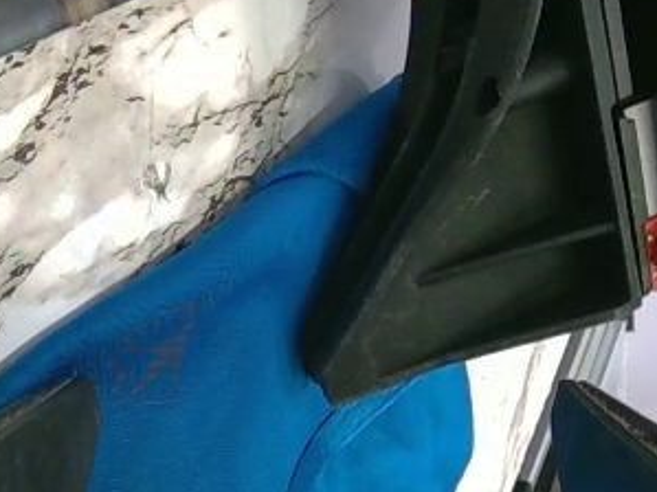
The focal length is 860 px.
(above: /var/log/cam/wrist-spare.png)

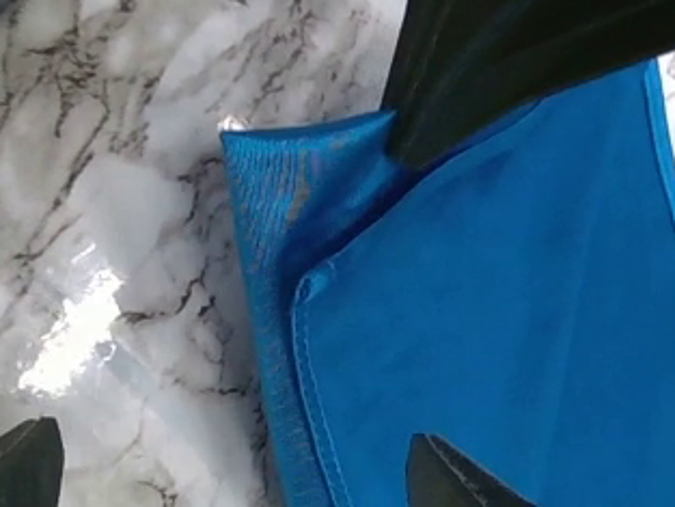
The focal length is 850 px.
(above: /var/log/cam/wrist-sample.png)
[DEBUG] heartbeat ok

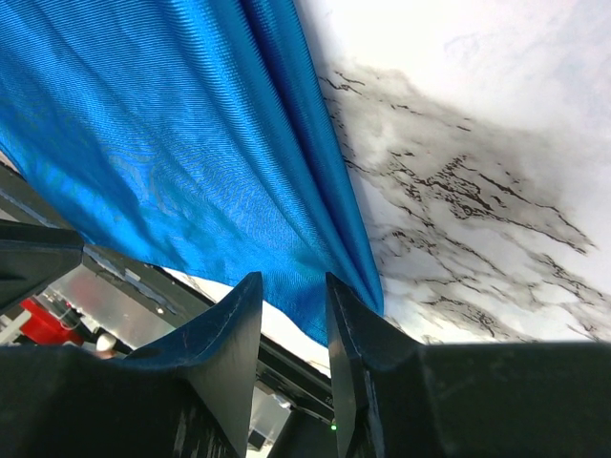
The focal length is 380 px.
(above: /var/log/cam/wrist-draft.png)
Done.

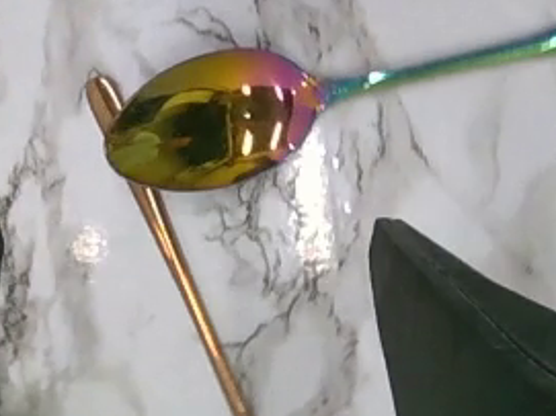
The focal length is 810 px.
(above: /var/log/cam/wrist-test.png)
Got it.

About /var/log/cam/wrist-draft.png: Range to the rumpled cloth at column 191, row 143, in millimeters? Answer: 135
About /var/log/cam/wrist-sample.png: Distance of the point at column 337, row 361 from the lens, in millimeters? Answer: 238
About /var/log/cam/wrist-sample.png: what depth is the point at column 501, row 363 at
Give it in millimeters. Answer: 288
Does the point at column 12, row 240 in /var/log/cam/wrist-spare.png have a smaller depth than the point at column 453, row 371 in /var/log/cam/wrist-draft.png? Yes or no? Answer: no
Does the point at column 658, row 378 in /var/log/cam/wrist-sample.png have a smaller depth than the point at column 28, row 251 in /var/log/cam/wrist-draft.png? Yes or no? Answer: no
